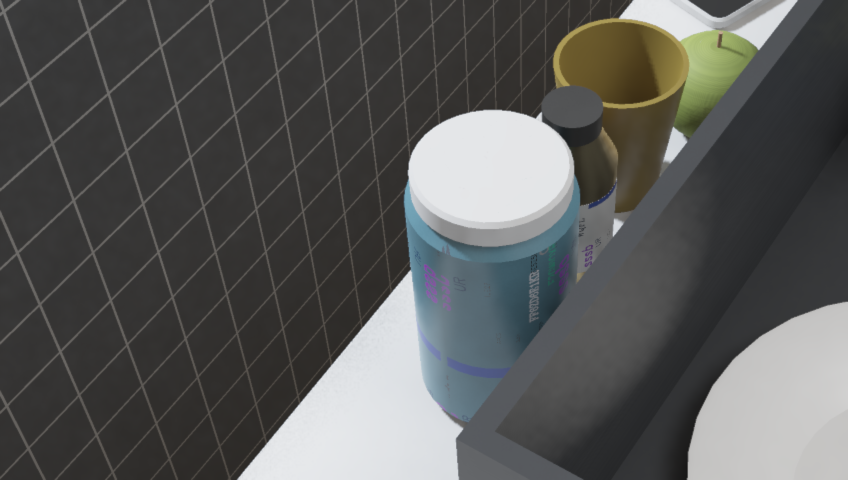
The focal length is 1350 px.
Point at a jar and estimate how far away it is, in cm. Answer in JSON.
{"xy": [487, 247], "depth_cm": 57.3}
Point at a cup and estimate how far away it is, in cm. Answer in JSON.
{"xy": [629, 77], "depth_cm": 75.5}
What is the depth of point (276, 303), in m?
1.302
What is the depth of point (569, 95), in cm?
66.4
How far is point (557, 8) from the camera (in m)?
1.619
